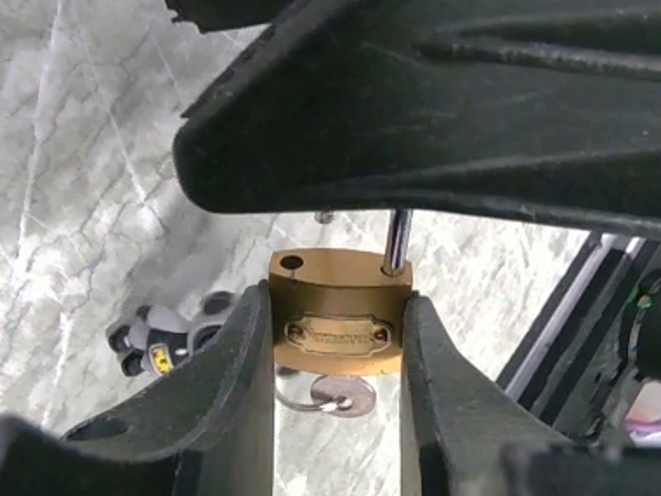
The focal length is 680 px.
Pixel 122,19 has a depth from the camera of 19 cm.
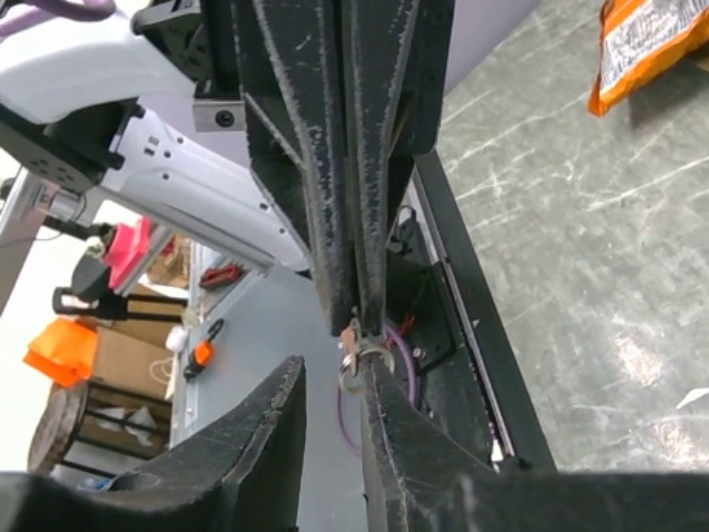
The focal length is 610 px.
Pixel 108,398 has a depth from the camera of 225 cm.
